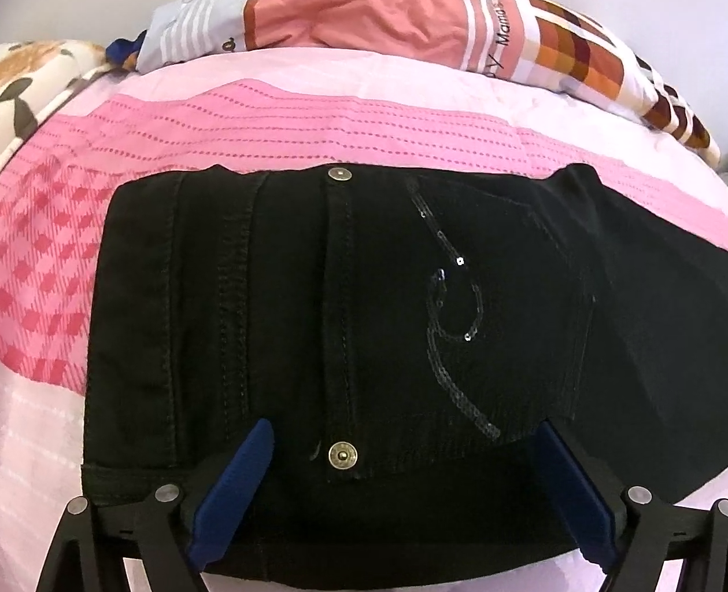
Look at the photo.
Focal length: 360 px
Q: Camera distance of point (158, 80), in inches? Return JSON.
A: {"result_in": 12.0}
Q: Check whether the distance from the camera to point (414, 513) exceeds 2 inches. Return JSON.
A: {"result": true}
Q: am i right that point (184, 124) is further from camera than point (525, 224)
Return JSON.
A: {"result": true}
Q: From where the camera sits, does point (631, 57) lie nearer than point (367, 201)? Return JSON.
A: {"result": false}
